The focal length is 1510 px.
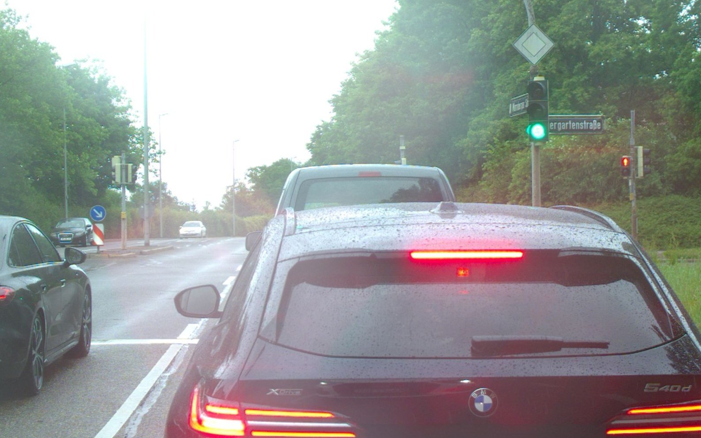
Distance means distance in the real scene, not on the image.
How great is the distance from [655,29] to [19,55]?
36318 millimetres

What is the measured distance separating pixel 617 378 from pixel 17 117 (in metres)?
76.6

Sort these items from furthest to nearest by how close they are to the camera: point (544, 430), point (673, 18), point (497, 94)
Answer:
1. point (497, 94)
2. point (673, 18)
3. point (544, 430)

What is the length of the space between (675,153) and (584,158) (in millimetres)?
3098

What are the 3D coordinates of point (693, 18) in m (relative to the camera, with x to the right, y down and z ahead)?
(12.10, -7.04, 53.58)

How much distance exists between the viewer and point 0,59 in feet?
259

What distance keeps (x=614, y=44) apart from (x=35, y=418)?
48.6 m

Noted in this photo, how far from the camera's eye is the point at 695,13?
53.6m

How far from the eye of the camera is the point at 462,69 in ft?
214

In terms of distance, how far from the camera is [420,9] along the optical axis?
70.3m

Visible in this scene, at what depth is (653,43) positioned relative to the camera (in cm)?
5718

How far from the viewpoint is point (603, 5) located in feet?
191

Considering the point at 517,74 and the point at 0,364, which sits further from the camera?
the point at 517,74

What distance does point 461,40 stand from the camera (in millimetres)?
64371

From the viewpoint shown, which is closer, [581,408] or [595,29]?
[581,408]

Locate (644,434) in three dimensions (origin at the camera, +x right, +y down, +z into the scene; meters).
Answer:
(0.82, 0.60, 4.25)

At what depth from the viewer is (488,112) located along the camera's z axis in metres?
63.8

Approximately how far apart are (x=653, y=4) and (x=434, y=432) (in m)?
57.4

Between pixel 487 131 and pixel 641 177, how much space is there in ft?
55.7

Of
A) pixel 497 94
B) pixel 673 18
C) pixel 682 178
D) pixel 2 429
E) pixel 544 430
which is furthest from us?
pixel 497 94

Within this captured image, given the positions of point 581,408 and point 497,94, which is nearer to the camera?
point 581,408

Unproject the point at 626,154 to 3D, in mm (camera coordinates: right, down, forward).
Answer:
(9120, -2137, 50127)

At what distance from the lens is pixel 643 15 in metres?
62.1
